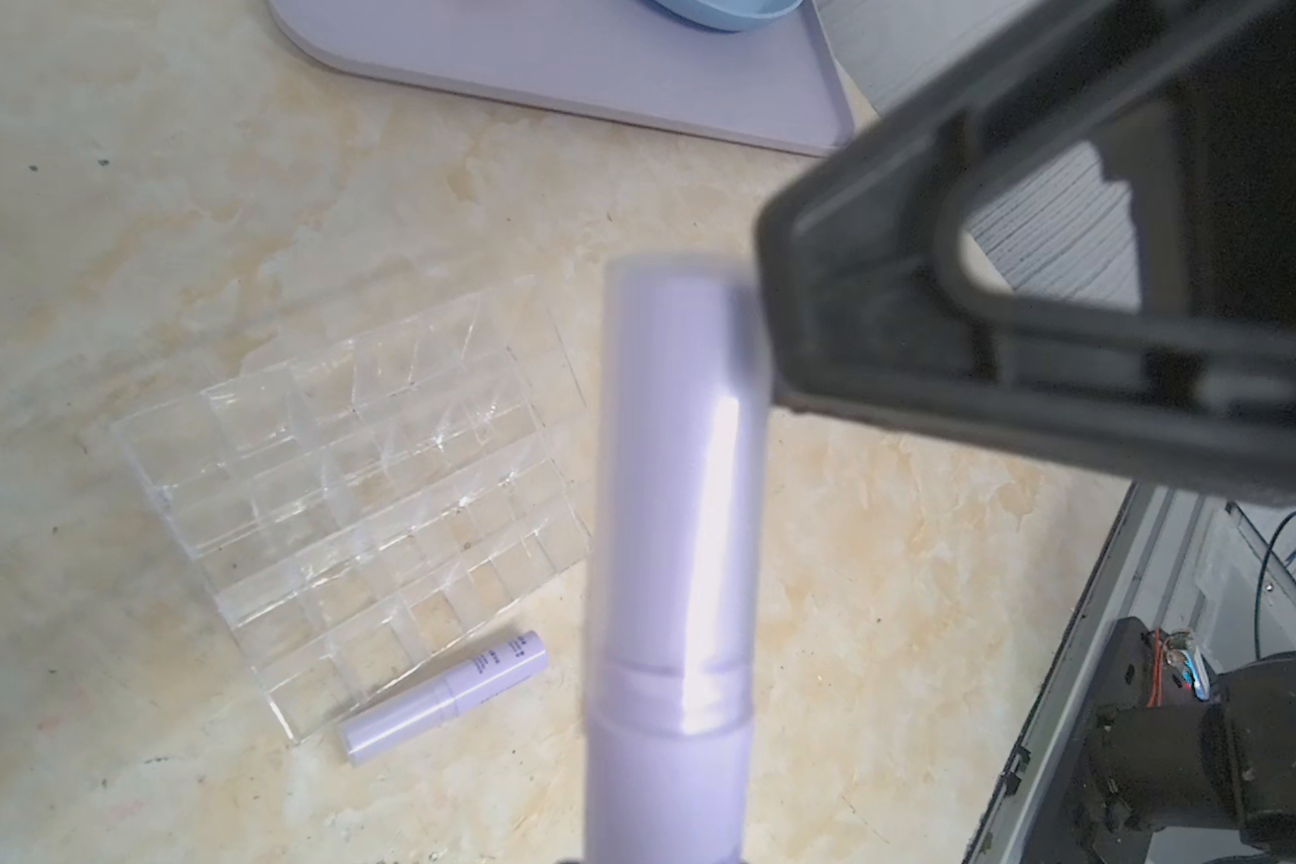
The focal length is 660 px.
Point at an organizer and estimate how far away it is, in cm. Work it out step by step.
Position in the image: (354, 481)
Edge pixels: (321, 353), (478, 630)
Size in the image = sqrt((478 - 321)^2 + (630 - 353)^2) = 318 px
Real size ≈ 12.8 cm
Depth = focal length * real size / size in the image = 660 * 12.8 / 318 = 26.6 cm
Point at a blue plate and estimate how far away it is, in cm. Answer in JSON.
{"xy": [743, 3], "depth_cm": 45.4}
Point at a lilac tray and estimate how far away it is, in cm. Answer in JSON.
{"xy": [539, 32], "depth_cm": 38.1}
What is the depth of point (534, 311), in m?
0.33
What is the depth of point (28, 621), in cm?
21.4
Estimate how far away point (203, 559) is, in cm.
24.0
